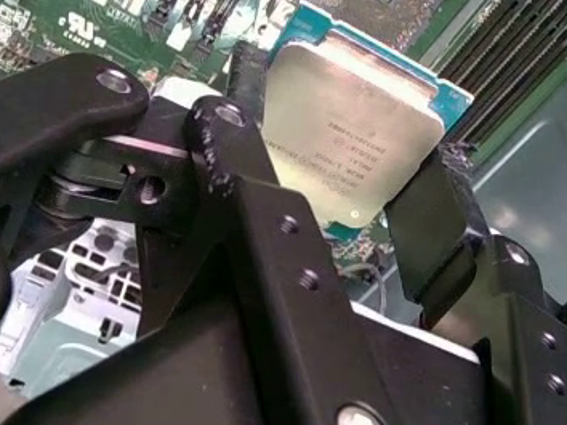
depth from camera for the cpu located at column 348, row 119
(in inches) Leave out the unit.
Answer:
5.6
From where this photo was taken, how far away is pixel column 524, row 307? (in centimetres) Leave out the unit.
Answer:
10.0
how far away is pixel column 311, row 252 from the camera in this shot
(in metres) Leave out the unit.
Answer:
0.083
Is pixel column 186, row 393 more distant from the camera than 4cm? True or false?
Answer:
True.
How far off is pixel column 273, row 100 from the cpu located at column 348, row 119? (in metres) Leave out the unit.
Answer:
0.017
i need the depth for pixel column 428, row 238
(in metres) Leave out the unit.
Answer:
0.139
